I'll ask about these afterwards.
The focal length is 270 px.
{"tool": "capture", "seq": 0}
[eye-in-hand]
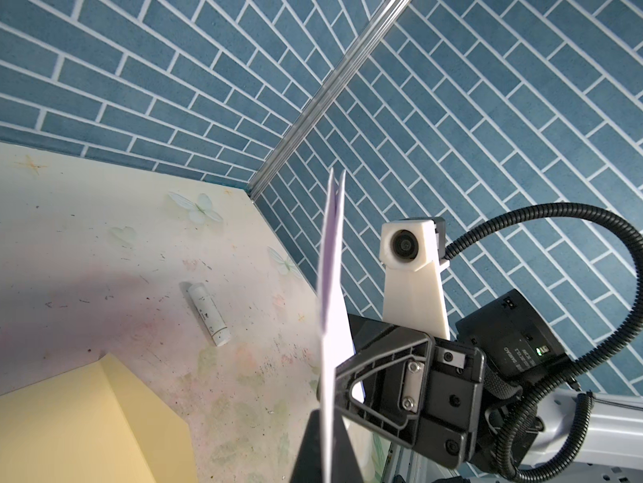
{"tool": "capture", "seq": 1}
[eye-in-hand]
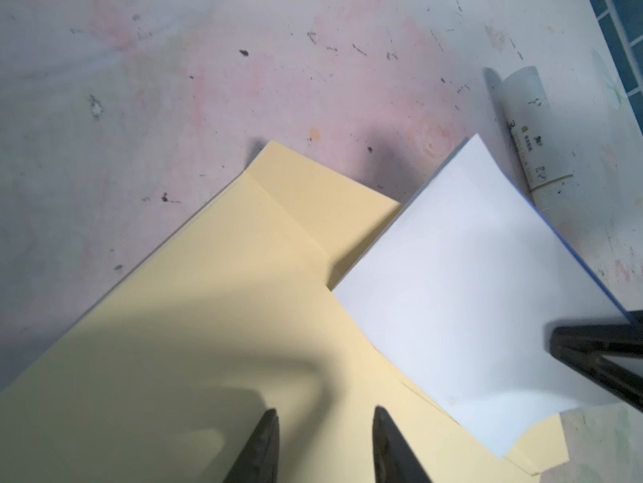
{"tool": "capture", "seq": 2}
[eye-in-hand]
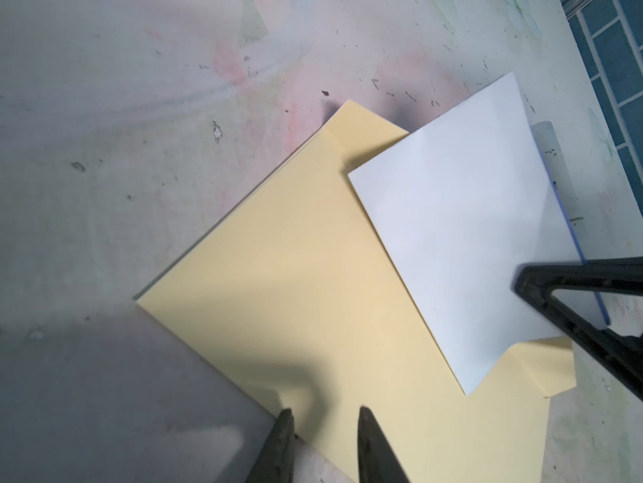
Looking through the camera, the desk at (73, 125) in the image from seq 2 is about 9.2 centimeters away.
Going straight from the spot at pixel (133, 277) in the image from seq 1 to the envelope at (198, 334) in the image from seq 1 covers 2.8 centimeters.
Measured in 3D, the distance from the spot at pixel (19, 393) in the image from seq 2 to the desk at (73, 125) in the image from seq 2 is 7.6 centimeters.
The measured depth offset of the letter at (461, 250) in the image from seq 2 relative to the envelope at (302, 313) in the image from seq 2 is 3.1 centimeters.
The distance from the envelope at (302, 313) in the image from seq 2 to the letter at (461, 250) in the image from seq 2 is 8.9 centimeters.
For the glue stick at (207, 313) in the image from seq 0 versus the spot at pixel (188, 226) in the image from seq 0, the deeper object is the spot at pixel (188, 226) in the image from seq 0.
